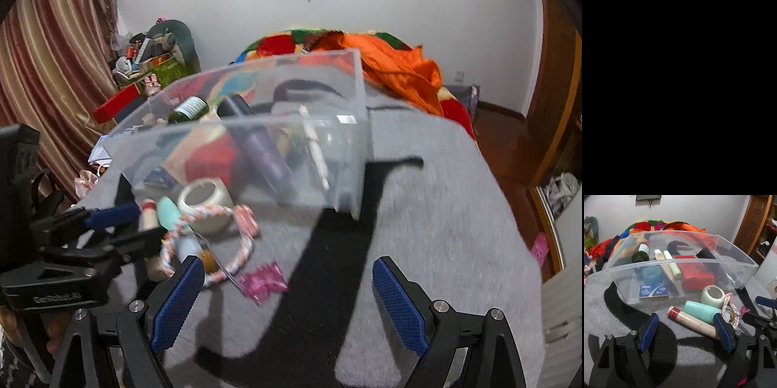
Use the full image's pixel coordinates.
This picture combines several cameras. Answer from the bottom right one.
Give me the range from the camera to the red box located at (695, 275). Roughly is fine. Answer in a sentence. The red box located at (695, 275) appears at a camera distance of 5 inches.
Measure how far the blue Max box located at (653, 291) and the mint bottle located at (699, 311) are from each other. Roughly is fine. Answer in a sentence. The estimated distance from the mint bottle located at (699, 311) to the blue Max box located at (653, 291) is 3 inches.
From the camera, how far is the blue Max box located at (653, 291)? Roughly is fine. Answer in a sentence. The photo places the blue Max box located at (653, 291) at a depth of 5 inches.
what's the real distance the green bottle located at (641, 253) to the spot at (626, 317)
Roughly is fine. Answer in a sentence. The vector from the green bottle located at (641, 253) to the spot at (626, 317) has a length of 5 inches.
